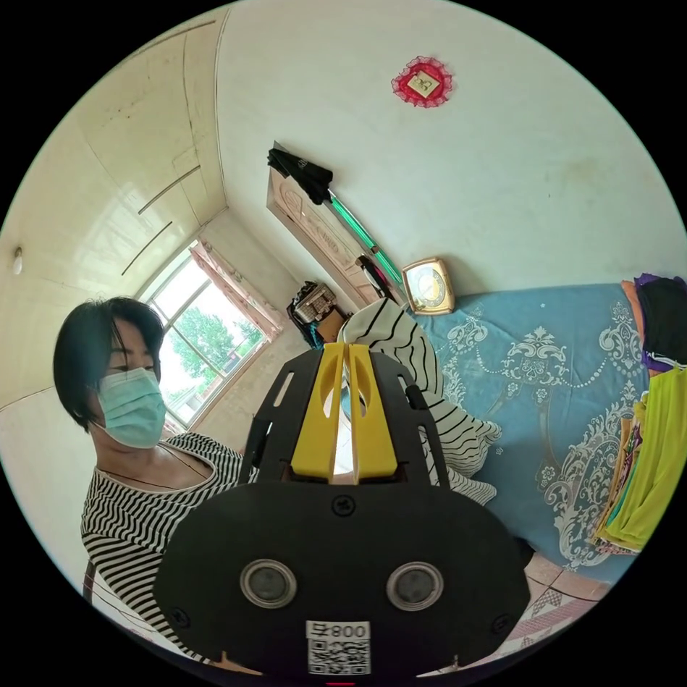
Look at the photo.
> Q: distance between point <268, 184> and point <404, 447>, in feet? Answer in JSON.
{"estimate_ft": 8.8}
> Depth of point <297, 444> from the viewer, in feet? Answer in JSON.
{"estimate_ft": 0.2}
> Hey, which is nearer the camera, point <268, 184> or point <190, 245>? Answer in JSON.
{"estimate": "point <268, 184>"}
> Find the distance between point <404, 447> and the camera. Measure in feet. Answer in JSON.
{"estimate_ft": 0.2}
